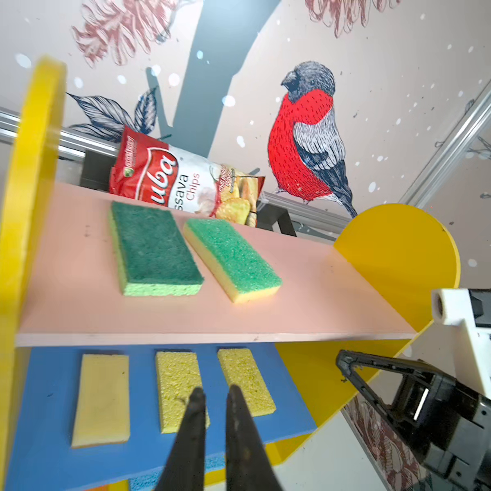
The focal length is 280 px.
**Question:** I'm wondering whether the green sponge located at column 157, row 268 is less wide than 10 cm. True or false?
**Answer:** true

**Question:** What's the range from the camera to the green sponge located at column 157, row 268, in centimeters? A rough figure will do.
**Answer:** Somewhere near 24 cm.

